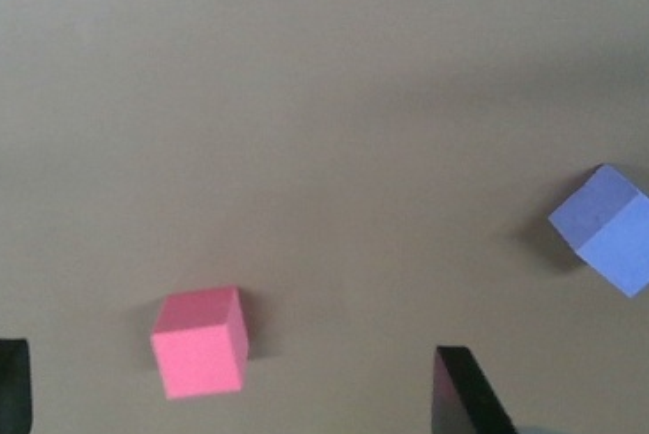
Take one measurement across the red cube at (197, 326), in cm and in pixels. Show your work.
True size ≈ 8.2 cm
Endpoints: (193, 290), (207, 394)
Size in pixels = √((207 - 193)² + (394 - 290)²) = 105 px
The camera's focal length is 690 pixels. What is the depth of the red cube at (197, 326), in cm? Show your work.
Distance = focal length × true size / size in pixels = 690 × 8.2 / 105 = 53.9 cm
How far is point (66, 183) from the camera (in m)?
0.554
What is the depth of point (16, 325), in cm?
59.3
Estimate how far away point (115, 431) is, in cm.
62.1
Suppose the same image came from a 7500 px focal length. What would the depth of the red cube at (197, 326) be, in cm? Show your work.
Distance = focal length × true size / size in pixels = 7500 × 8.2 / 105 = 585.7 cm
